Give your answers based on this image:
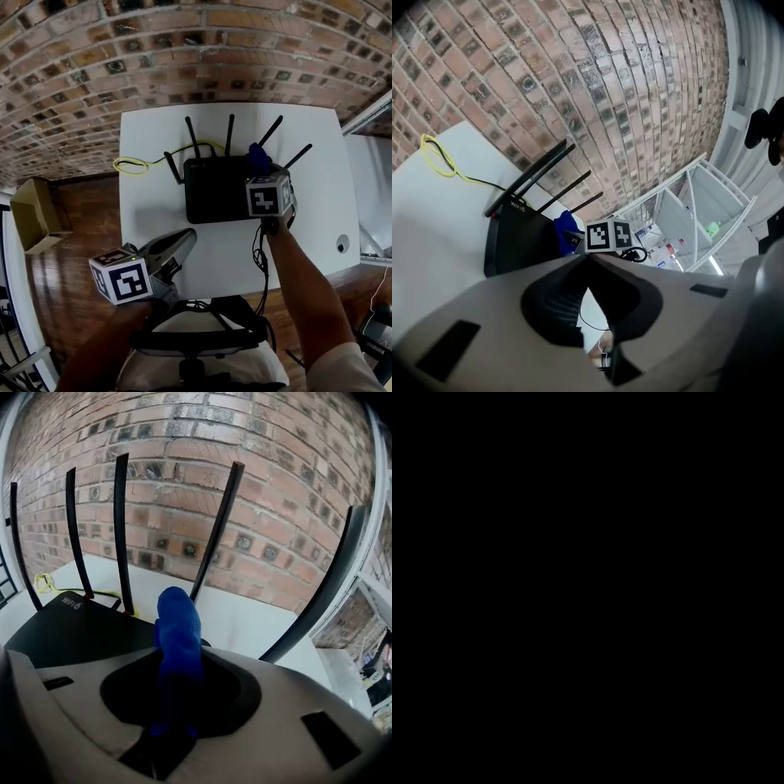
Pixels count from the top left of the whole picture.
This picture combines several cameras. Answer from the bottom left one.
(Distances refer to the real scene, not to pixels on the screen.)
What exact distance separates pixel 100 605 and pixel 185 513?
0.262 meters

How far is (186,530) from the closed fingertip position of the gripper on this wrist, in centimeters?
25.8

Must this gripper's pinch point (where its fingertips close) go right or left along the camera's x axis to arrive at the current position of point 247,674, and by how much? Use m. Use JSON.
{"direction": "right", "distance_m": 0.050}

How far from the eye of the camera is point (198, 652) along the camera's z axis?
0.275ft

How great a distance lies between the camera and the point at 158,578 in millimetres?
316

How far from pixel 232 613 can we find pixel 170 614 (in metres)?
0.220

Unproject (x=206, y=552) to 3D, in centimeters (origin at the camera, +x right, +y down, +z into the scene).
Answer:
(1.0, -3.2, 10.3)

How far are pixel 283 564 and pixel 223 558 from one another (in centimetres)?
17.5

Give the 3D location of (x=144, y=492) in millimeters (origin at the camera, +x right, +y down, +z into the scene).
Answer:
(-124, -242, 222)

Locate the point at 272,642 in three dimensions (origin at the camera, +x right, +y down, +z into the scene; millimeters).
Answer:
(181, 127, 236)

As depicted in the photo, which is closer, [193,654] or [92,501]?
[193,654]

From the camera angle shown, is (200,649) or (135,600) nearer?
(200,649)

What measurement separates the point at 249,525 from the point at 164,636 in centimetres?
29.6

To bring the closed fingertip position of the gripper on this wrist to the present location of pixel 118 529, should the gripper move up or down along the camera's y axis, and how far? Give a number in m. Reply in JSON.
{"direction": "up", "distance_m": 0.111}

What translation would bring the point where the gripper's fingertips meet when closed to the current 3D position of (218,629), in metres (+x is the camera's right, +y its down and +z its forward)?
(0.066, 0.032, 0.128)

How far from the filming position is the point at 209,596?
12.45 inches

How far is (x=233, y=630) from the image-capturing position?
24.0cm

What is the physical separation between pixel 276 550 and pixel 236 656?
309 mm

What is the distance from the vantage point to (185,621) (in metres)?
0.095

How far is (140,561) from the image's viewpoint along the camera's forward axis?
0.326m

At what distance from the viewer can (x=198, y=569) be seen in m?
0.327

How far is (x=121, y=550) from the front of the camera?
0.106m

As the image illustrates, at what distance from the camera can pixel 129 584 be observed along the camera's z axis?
131mm

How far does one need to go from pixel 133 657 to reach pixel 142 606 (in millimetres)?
164

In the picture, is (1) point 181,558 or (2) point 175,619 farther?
(1) point 181,558
